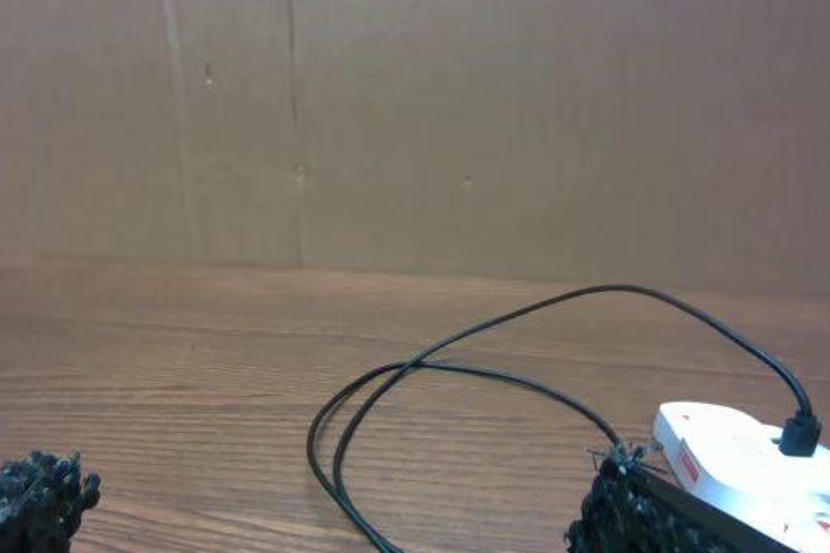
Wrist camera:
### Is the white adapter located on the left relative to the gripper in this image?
no

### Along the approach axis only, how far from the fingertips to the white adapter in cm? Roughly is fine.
12 centimeters

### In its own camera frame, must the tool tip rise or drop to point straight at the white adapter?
down

